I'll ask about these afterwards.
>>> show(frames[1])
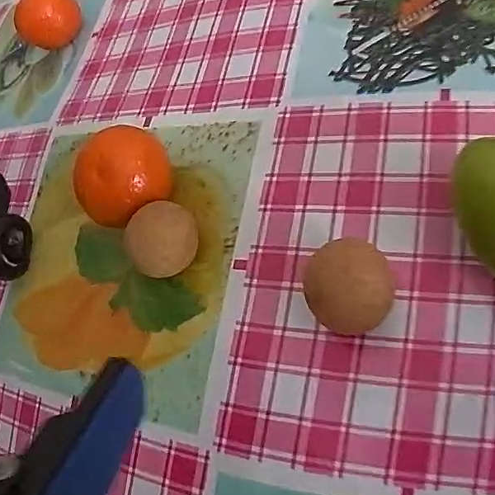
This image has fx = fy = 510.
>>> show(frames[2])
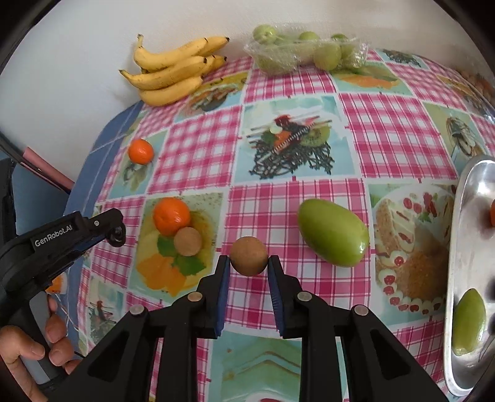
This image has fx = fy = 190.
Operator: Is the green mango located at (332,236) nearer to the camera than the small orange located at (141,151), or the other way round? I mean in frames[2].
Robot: green mango
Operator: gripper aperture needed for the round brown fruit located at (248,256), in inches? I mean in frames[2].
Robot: 1.0
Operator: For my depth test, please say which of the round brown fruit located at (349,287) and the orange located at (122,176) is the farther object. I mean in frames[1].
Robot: orange
